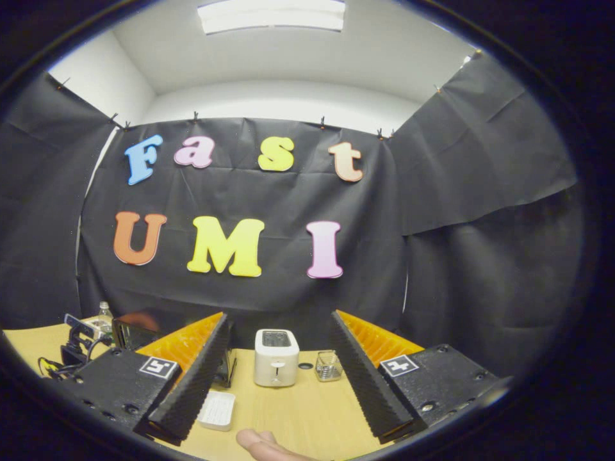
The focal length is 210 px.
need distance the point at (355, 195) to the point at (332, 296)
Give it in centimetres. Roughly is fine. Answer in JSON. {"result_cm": 57}
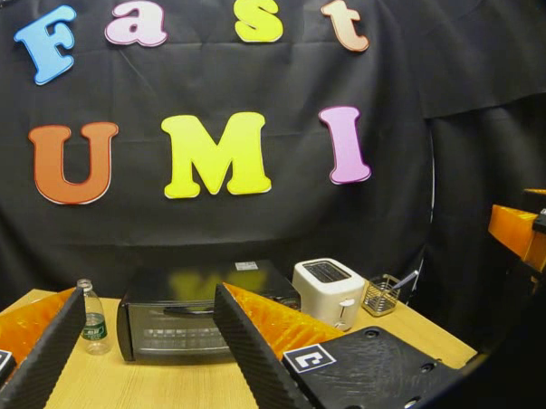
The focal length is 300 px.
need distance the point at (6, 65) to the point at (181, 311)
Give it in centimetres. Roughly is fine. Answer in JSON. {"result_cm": 103}
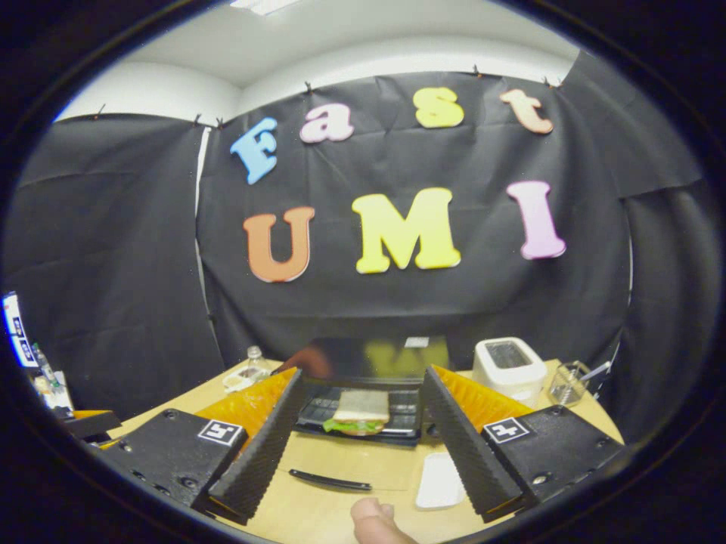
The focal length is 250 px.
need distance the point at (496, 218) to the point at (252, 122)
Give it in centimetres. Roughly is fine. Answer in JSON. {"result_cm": 114}
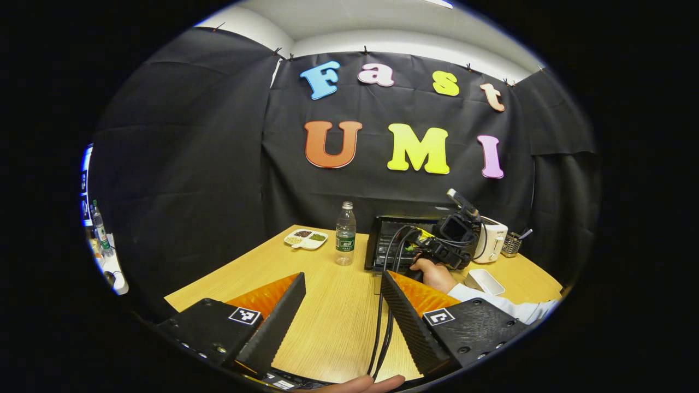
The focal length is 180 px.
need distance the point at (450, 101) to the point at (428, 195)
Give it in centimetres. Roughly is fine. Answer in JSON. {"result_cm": 67}
